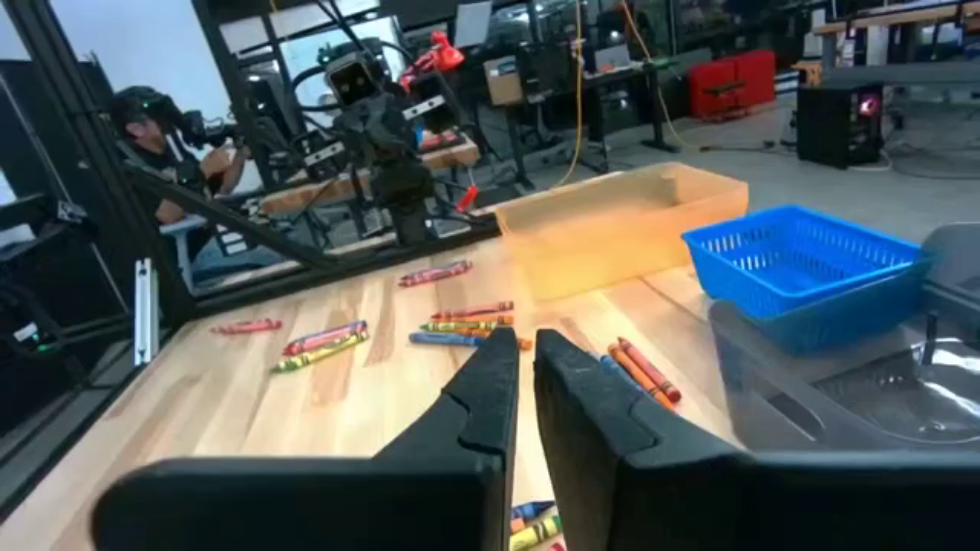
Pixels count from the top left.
To make the orange wax crayon located at (617, 352) bump the blue crayon located at (450, 339) by a sideways shove, should the shove go leftward or rightward, as the camera sees it?

Leftward.

Suppose a bug flipped the camera feed horizontally. Would the orange wax crayon located at (617, 352) then show up to the left or right of the blue crayon located at (450, 339)?

Left.

